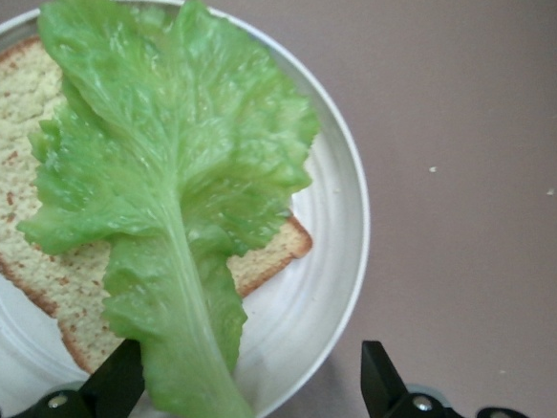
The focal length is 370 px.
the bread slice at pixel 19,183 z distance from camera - 0.15m
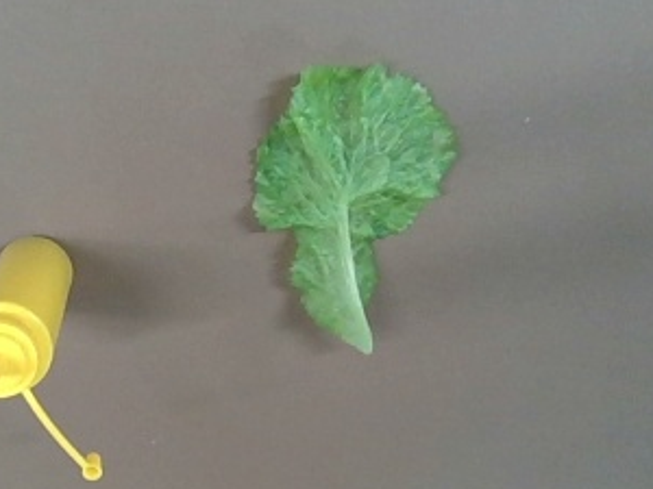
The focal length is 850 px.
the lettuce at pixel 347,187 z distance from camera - 0.51m
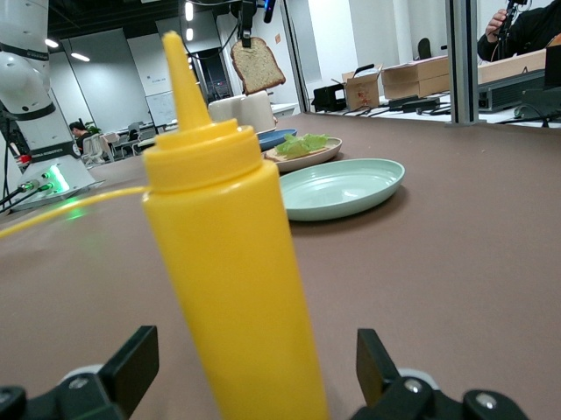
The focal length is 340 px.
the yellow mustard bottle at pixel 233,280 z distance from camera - 0.11m
